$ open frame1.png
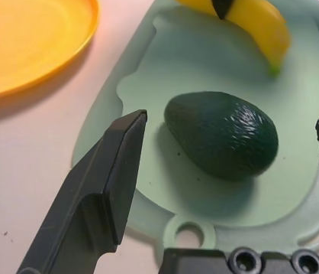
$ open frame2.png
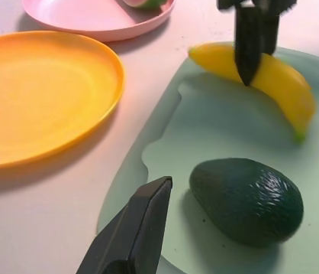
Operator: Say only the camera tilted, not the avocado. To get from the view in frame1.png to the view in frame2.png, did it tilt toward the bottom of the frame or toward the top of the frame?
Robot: Toward the top of the frame
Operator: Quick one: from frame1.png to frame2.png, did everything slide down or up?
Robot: Down
